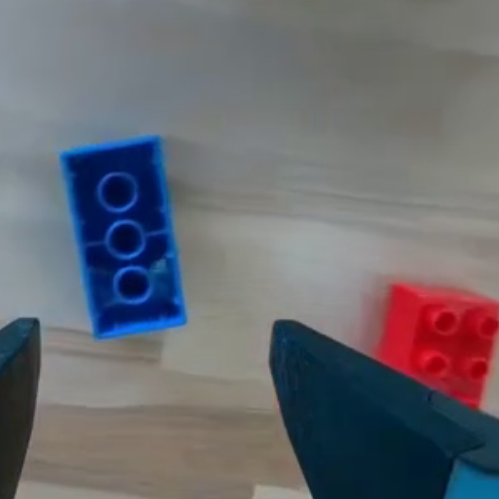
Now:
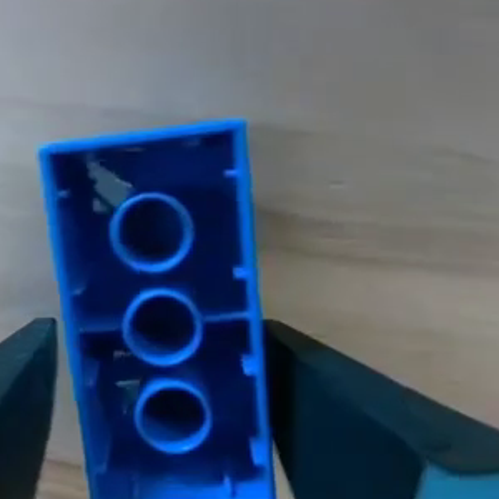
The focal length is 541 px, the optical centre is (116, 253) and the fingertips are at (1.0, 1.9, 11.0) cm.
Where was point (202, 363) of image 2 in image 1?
[146, 256]
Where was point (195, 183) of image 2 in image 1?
[138, 167]
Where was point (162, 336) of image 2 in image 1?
[126, 244]
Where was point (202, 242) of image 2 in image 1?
[142, 195]
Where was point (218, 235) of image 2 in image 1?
[150, 191]
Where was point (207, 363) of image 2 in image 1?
[148, 255]
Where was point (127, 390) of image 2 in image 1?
[109, 274]
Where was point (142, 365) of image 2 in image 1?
[116, 260]
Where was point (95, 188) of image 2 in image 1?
[89, 171]
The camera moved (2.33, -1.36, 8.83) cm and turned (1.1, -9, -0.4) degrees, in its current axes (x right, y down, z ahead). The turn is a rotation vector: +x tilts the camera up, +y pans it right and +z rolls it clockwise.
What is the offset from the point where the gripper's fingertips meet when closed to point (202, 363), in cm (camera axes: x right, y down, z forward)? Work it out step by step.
In image 1: (146, 256)
Lens distortion: small
Without the rotation = (146, 256) rotated by (-1.1, 9, 0.4) degrees = (233, 267)
Disparity in y = 267 − 363 = -96 px
Pixels from centre = 267 − 253 = 14 px
Depth = (focal length × move down − pixels from centre × move ahead) ÷ disparity = (541 × (-1.36) − 14 × 8.83) ÷ (-96) = (-735.76 − 123.62) ÷ (-96) = -859.38 ÷ (-96) = 9.0 cm
Right of the camera = (x − centre x) × depth ÷ focal length = (202 − 116) × 9.0 ÷ 541 = 1.4 cm
Down from the camera = (y − centre y) × depth ÷ focal length = (363 − 253) × 9.0 ÷ 541 = 1.8 cm
Offset = (right, down, depth) − fingertips = (1.4, 1.8, 9.0) − (1.0, 1.9, 11.0) = (0.4, -0.1, -2.0) cm
Between the fingers? yes
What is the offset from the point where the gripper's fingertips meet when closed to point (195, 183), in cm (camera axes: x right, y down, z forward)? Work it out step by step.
In image 1: (138, 167)
Lens distortion: small
Without the rotation = (138, 167) rotated by (-1.1, 9, 0.4) degrees = (225, 177)
Disparity in x = 225 − 195 = 30 px
Pixels from centre = 225 − 116 = 109 px
Depth = (focal length × move right − pixels from centre × move ahead) ÷ disparity = (541 × 2.33 − 109 × 8.83) ÷ 30 = (1260.53 − 962.47) ÷ 30 = 298.06 ÷ 30 = 9.9 cm
Right of the camera = (x − centre x) × depth ÷ focal length = (195 − 116) × 9.9 ÷ 541 = 1.4 cm
Down from the camera = (y − centre y) × depth ÷ focal length = (183 − 253) × 9.9 ÷ 541 = -1.3 cm
Offset = (right, down, depth) − fingertips = (1.4, -1.3, 9.9) − (1.0, 1.9, 11.0) = (0.4, -3.2, -1.1) cm
Between the fingers? no
